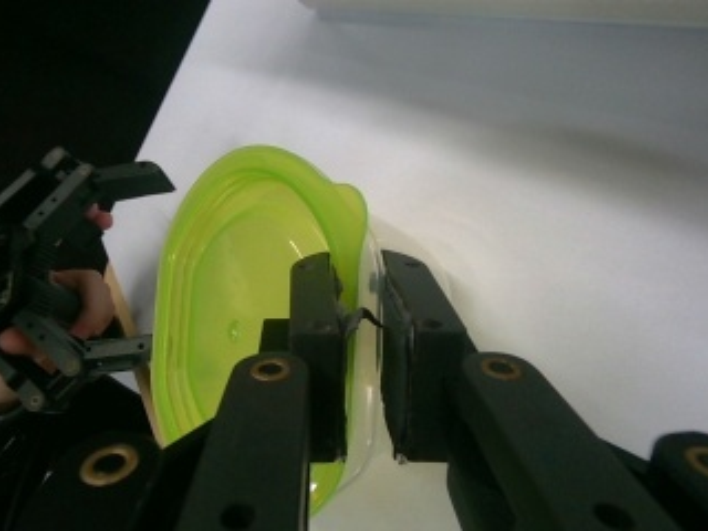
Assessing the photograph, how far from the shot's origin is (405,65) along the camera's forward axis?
0.212 metres

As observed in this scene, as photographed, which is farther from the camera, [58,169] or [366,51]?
[58,169]

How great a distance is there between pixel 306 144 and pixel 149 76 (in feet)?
3.357

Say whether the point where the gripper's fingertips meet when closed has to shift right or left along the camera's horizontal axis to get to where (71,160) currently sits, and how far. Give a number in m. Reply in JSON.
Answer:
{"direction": "left", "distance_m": 0.161}

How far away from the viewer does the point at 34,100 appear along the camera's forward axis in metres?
0.961

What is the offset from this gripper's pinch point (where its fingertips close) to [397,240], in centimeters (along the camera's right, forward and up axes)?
(1.7, 7.6, 1.6)

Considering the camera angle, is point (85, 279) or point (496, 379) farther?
point (85, 279)

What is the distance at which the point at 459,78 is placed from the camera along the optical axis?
0.189 m

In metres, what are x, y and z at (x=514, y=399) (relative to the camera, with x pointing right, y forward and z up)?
(0.022, 0.068, -0.018)

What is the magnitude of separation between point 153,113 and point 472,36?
3.635ft

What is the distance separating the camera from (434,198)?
0.181 m

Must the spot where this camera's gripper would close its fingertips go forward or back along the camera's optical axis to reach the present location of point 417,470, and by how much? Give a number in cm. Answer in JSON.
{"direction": "forward", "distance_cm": 4.2}

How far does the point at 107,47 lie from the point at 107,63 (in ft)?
0.106

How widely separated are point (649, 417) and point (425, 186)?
0.338 ft

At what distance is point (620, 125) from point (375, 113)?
0.342 feet

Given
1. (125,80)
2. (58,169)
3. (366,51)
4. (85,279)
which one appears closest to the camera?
(366,51)

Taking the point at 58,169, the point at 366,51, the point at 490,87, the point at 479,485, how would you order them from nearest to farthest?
the point at 479,485 → the point at 490,87 → the point at 366,51 → the point at 58,169

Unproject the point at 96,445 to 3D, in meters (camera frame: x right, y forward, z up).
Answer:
(-0.033, 0.059, -0.023)

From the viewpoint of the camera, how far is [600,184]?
0.141 m

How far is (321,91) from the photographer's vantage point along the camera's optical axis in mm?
251

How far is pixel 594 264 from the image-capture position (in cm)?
13.7

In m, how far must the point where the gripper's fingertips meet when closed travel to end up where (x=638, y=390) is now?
0.074

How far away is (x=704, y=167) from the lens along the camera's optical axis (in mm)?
125

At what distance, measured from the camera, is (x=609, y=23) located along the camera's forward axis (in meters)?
0.152

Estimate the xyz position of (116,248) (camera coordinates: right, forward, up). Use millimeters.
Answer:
(-205, 398, 14)

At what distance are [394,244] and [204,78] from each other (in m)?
0.266

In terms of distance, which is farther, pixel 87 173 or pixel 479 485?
pixel 87 173
